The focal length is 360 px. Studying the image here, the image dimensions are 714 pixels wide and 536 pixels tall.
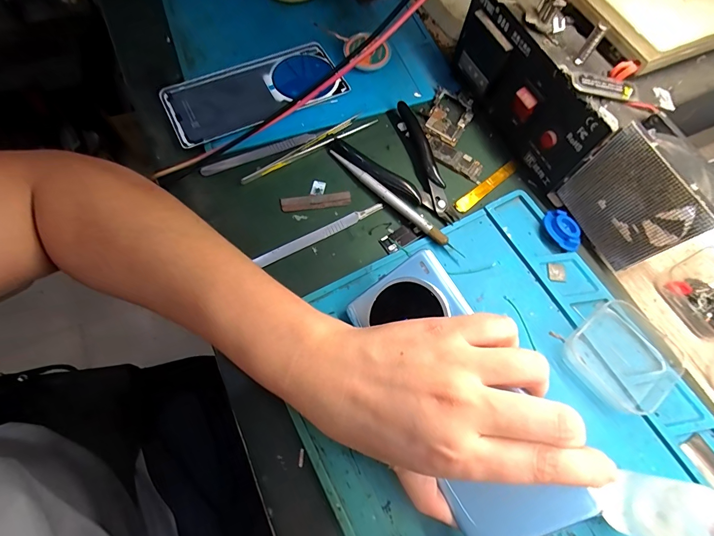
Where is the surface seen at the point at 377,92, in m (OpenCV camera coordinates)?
(0.021, -0.174, 0.355)

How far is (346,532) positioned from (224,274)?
16.9cm

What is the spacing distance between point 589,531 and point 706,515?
72 mm

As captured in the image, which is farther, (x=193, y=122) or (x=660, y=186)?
(x=193, y=122)

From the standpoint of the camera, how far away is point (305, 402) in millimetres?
192

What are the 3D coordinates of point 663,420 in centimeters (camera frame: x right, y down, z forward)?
(20.8, 10.4, 24.3)

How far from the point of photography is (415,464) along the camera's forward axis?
0.560 feet

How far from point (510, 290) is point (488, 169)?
115mm

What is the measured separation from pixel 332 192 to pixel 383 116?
0.321ft

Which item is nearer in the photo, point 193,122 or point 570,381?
point 570,381

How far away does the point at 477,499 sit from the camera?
0.661ft

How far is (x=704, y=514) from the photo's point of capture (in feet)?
0.55

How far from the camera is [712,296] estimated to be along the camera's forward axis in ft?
0.89

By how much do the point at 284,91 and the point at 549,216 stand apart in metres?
0.27

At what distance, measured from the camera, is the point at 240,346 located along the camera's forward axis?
200mm

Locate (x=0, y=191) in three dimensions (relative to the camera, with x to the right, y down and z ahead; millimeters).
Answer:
(-212, -45, 212)

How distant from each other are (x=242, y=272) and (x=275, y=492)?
137 millimetres

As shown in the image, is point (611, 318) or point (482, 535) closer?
point (482, 535)

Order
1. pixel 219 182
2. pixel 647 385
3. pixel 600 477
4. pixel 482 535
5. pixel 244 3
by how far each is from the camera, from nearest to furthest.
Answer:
pixel 600 477 < pixel 482 535 < pixel 647 385 < pixel 219 182 < pixel 244 3

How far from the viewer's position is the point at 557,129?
266 mm

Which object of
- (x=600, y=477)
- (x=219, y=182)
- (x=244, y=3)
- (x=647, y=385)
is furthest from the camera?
(x=244, y=3)

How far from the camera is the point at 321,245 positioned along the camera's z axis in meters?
0.29

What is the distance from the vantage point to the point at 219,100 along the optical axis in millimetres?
342
